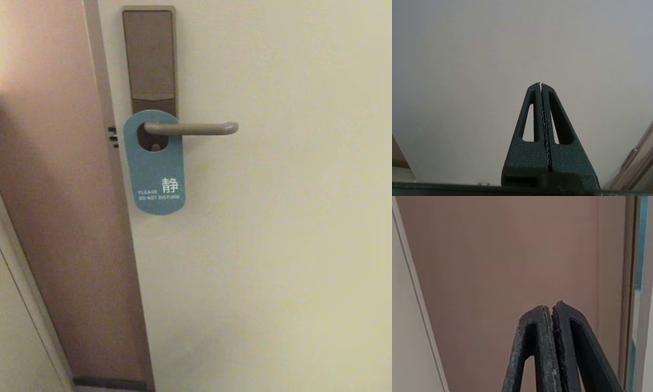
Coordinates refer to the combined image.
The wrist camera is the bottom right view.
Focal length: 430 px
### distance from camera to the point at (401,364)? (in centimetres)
49.4 cm

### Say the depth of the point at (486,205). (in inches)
24.3 in

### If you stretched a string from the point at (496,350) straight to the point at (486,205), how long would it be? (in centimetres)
25.2 cm

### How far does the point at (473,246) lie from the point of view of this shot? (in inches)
25.3 in

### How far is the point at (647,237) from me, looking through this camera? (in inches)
23.8 in

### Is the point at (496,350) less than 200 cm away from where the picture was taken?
Yes

